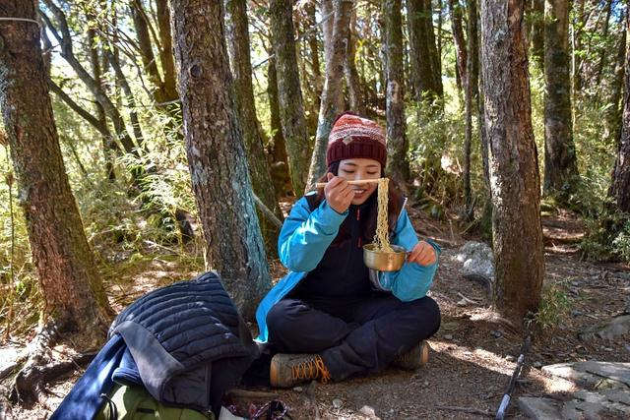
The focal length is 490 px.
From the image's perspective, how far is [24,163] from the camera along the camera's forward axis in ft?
8.98

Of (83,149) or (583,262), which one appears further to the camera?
(83,149)

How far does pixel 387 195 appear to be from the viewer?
2.49 metres

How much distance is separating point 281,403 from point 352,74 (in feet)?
24.1

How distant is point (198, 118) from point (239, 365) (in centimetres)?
151

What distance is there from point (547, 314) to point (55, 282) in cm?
310

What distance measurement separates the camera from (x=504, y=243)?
3.22 meters

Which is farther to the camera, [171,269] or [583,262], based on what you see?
[583,262]

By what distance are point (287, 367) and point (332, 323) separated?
0.33 metres

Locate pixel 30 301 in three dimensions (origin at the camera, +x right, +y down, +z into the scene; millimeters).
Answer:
(-1917, 616, 3301)

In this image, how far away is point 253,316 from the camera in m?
3.29

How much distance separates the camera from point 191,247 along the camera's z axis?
182 inches

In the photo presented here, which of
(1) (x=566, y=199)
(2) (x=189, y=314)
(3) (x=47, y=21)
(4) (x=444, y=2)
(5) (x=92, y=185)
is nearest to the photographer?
(2) (x=189, y=314)

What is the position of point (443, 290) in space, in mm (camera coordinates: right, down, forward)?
(1156, 727, 4418)

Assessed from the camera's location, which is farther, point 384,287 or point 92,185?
point 92,185

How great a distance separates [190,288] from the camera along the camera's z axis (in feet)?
8.29

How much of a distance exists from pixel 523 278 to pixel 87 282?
2.76 meters

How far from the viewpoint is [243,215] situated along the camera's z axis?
3191mm

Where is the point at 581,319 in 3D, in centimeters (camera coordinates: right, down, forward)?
(218, 90, 402)

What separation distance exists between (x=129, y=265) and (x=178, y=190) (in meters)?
0.79

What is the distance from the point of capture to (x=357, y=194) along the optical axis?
2.66 metres

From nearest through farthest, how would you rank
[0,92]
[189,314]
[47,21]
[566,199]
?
[189,314] < [0,92] < [47,21] < [566,199]

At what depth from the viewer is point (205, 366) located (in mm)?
2117
